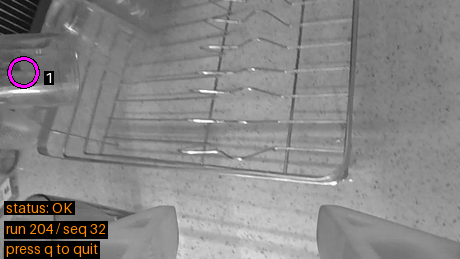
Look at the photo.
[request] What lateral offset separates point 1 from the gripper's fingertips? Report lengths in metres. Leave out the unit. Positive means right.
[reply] -0.224
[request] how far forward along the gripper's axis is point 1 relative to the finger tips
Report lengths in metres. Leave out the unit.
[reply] 0.238
